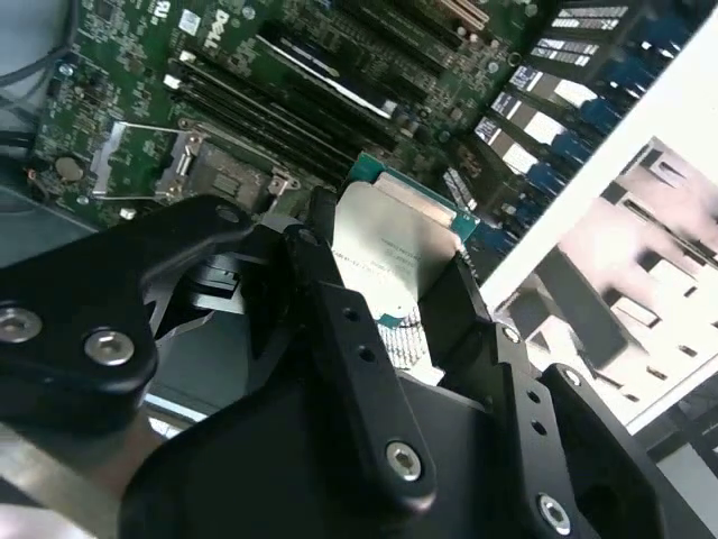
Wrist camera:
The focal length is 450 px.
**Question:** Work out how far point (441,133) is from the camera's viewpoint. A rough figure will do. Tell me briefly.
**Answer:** That's 34 centimeters.

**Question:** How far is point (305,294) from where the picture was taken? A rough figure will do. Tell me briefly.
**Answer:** Roughly 9 centimeters from the viewpoint.

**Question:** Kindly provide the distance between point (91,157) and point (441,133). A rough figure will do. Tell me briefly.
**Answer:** It comes to 28 centimeters.

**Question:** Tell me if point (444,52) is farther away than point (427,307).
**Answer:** Yes.

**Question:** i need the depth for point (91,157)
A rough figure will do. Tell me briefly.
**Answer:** Roughly 35 centimeters from the viewpoint.

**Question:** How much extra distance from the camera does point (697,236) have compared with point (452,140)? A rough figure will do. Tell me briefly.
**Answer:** Depth difference is 6 centimeters.

